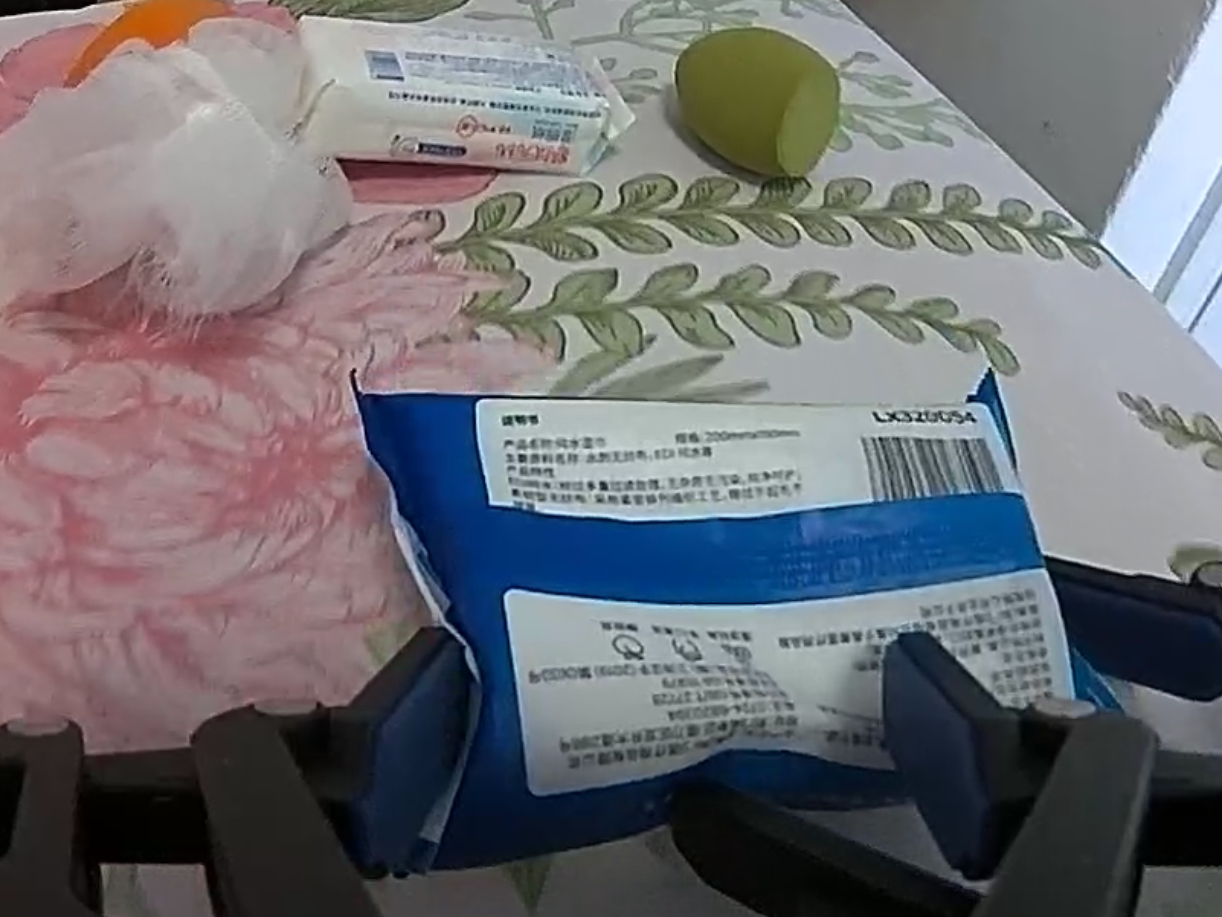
[request] Starting at the camera, which would the arm touch after the shorter straight move, the blue wipes pack or the green sponge?
[1] the blue wipes pack
[2] the green sponge
[reply] [1] the blue wipes pack
[request] If the blue wipes pack and the green sponge swapped places, would the blue wipes pack end up farther from the camera than it is now?
[1] yes
[2] no
[reply] [1] yes
